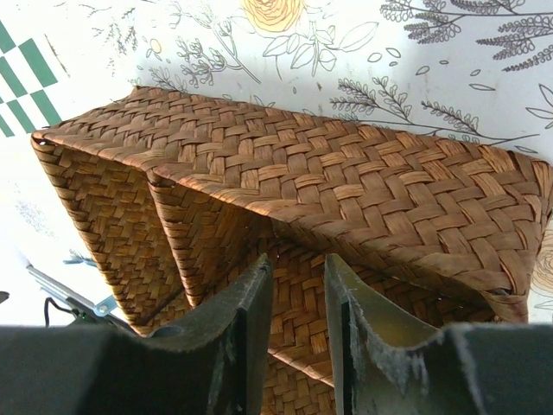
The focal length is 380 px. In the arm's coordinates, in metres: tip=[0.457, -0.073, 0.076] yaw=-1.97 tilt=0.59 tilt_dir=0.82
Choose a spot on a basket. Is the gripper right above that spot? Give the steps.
Basket: at (191, 176)
Going straight down, the gripper lands at: (371, 174)
Error right in the image ≈ -0.049 m
Error up in the image ≈ 0.024 m
Image right, in the arm's axes = (cos(yaw), sin(yaw)) = (cos(-1.97), sin(-1.97)) = (-0.389, -0.921)
Image up, in the arm's axes = (-sin(yaw), cos(yaw)) = (0.921, -0.389)
Move = error right · image right + error up · image up = -0.049 · (-0.389, -0.921) + 0.024 · (0.921, -0.389) = (0.041, 0.036) m
Goal = tip + move = (0.457, -0.073) + (0.041, 0.036) = (0.498, -0.037) m
Length of the move = √(0.041² + 0.036²) = 0.055 m
Lined up (within 0.02 m)? 0.055 ≥ 0.02, so no
